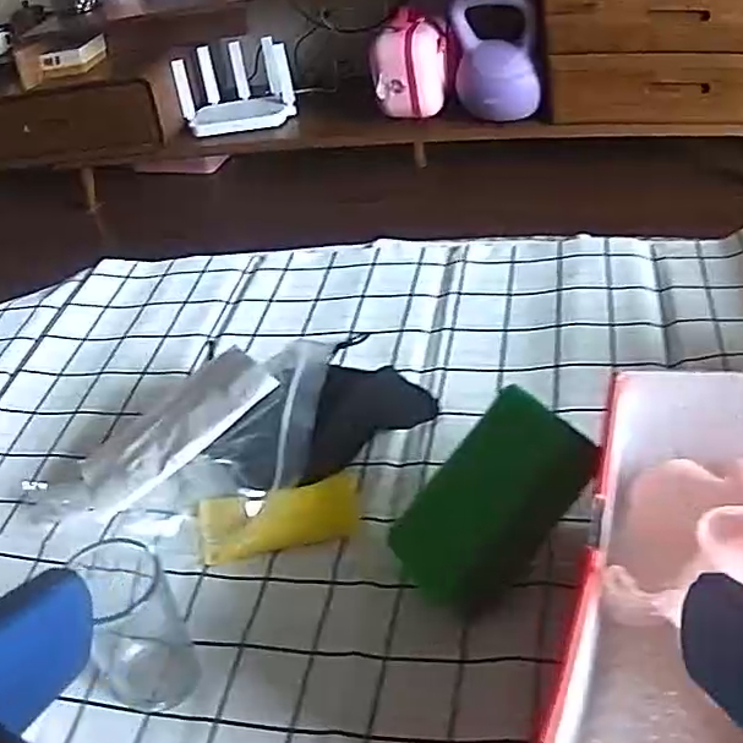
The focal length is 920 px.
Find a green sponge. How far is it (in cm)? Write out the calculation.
Location: (489, 507)
Edges: (422, 593), (560, 417)
Size in the image = √((560 − 422)² + (593 − 417)²) = 224 px
Actual size ≈ 10.8 cm
Depth = focal length × actual size / size in the image = 920 × 10.8 / 224 = 44.4 cm
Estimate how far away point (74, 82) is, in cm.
187.7
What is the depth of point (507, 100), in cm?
171.8
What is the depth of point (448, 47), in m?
1.749
